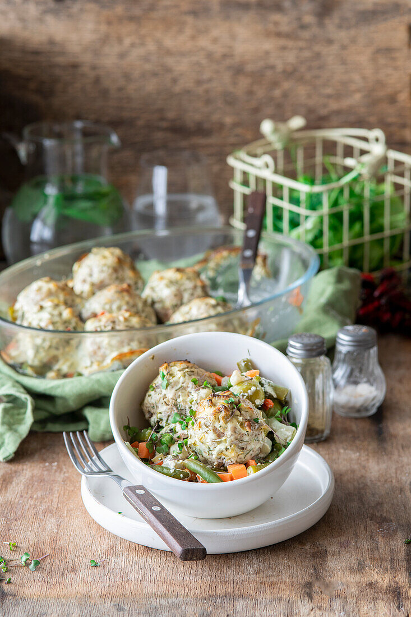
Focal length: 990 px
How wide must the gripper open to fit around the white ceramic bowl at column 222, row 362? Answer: 14.0 centimetres
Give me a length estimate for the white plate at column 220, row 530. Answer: 16.8 centimetres
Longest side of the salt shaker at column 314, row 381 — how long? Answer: 8.9 centimetres
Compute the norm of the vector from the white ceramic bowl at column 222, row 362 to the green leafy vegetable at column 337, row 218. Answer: 39.7 centimetres
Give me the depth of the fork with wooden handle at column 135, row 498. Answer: 66.2 centimetres
